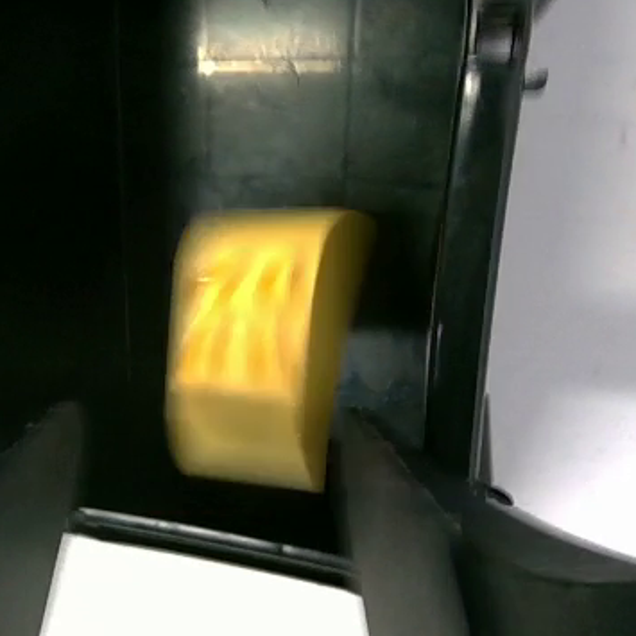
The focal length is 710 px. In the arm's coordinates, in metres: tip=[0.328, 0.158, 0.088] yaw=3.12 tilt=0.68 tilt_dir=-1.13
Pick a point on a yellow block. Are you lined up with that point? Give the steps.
Yellow block: at (267, 280)
Going straight down, the gripper lands at: (252, 379)
Offset right in the picture ≈ 0.001 m
Offset up in the picture ≈ 0.024 m
Picture right, in the arm's axes = (cos(yaw), sin(yaw)) = (cos(3.12), sin(3.12)) = (-1.000, 0.022)
Picture up, in the arm's axes = (-sin(yaw), cos(yaw)) = (-0.022, -1.000)
Move = offset right × picture right + offset up × picture up = 0.001 × (-1.000, 0.022) + 0.024 × (-0.022, -1.000) = (-0.002, -0.024) m
Goal = tip + move = (0.328, 0.158) + (-0.002, -0.024) = (0.326, 0.134) m
Length of the move = √((-0.002)² + (-0.024)²) = 0.024 m
Lined up (within 0.02 m)? 0.024 ≥ 0.02, so no
